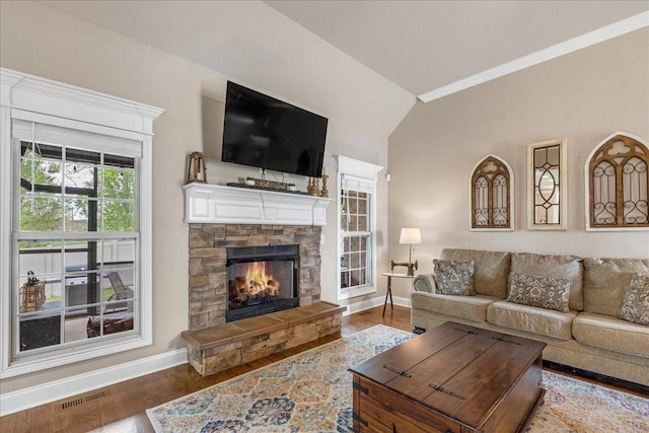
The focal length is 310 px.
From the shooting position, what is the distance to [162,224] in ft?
9.54

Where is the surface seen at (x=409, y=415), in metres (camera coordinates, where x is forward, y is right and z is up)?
(1.60, 0.44, -1.02)

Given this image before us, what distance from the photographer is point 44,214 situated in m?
2.39

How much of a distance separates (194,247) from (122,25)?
79.7 inches

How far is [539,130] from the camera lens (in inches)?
151

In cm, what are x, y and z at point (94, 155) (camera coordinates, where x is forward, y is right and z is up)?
(263, -194, 51)

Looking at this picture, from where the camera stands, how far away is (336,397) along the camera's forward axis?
239cm

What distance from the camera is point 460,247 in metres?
4.51

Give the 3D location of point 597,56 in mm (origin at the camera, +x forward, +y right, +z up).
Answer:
(3428, 3014, 1767)

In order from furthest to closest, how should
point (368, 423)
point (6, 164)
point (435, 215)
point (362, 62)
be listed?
1. point (435, 215)
2. point (362, 62)
3. point (6, 164)
4. point (368, 423)

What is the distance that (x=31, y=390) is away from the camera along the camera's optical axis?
2.26 metres

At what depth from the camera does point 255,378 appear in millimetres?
2668

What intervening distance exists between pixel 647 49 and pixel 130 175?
17.1 ft

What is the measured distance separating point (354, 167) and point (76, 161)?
336 cm

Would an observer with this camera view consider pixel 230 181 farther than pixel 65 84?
Yes

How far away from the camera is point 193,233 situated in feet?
10.1

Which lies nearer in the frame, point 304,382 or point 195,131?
point 304,382

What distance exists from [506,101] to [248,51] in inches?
130

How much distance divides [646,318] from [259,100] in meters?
4.07

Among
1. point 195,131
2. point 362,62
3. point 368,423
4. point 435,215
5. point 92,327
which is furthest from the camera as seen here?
point 435,215

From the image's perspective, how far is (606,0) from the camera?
2.90 metres

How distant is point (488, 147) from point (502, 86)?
2.62 ft

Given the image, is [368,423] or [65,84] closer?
[368,423]
